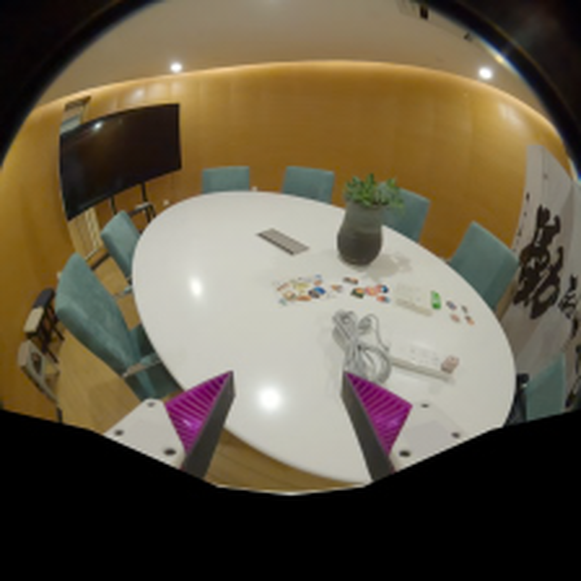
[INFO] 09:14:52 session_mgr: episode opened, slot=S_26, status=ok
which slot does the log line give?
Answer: The slot is S_26.
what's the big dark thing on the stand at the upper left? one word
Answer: Screen
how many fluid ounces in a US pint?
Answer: There are 16 US fluid ounces in a US pint.
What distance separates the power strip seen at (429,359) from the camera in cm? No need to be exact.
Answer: It's 55 centimetres away.
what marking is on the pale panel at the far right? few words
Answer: Large black brush-style calligraphy
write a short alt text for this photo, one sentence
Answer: A gripper faces a white oval meeting table with a potted plant, a coiled cable and scattered stickers on it.
